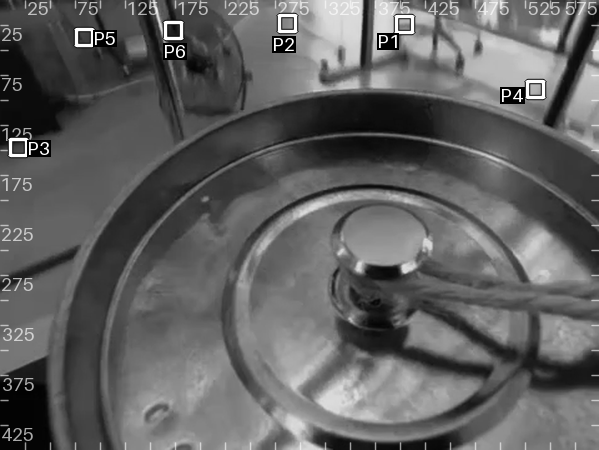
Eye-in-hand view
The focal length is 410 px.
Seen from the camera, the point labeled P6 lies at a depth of 2.25 m.
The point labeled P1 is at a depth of 3.16 m.
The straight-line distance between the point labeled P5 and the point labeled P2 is 1.65 m.
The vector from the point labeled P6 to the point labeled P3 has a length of 1.06 m.
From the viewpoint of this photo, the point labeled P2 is 3.55 m away.
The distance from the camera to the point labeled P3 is 2.24 m.
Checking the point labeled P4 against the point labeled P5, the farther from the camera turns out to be the point labeled P5.
